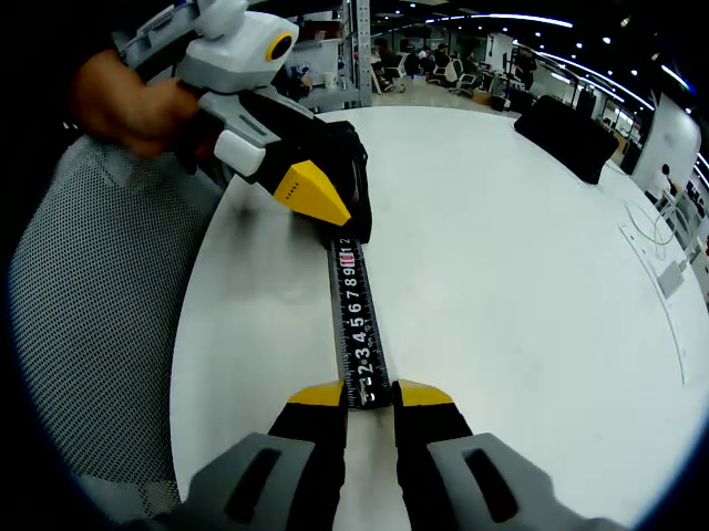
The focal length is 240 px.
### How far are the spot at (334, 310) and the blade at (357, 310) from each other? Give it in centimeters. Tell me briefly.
The spot at (334, 310) and the blade at (357, 310) sit about 1.9 cm from each other.

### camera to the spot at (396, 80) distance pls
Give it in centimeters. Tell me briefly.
The camera is separated from the spot at (396, 80) by 315.4 cm.

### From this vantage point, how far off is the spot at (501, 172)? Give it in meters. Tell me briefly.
The spot at (501, 172) appears at a camera distance of 0.261 m.

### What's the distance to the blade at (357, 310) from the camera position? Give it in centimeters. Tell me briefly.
From the viewpoint of this photo, the blade at (357, 310) is 14.1 cm away.

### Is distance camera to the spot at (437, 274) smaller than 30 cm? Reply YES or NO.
YES.

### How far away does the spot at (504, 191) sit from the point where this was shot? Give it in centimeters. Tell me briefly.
The distance from the camera to the spot at (504, 191) is 23.2 cm.

